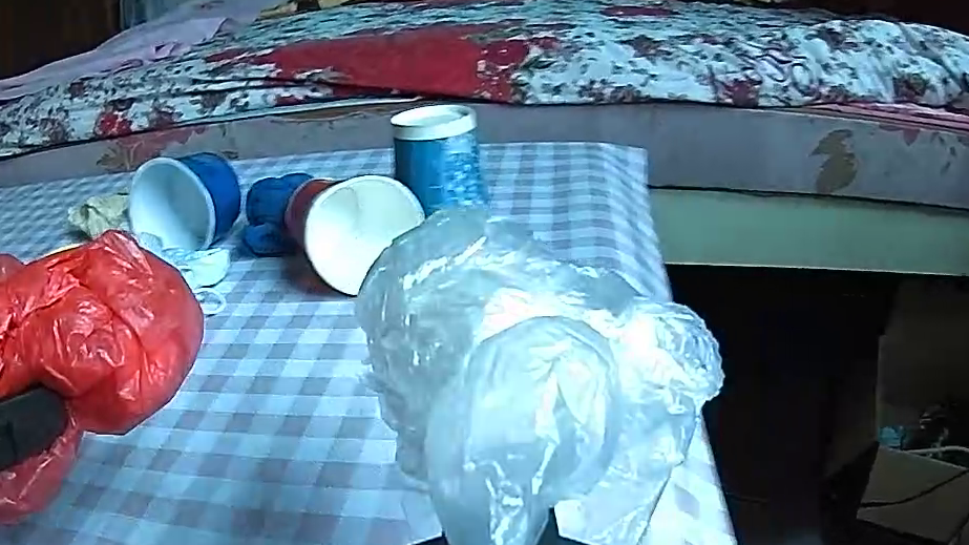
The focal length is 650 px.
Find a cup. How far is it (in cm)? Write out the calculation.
Location: (439, 165)
Opposite edges: (395, 164), (478, 153)
Span in the image = sqrt((478 - 395)^2 + (164 - 153)^2) = 84 px
Real span ≈ 5.2 cm
Depth = focal length * real span / span in the image = 650 * 5.2 / 84 = 40.2 cm
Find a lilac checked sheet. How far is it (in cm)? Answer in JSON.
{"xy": [252, 511], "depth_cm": 23.6}
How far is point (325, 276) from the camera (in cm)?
35.6
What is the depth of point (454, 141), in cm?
38.2
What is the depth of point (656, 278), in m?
0.407
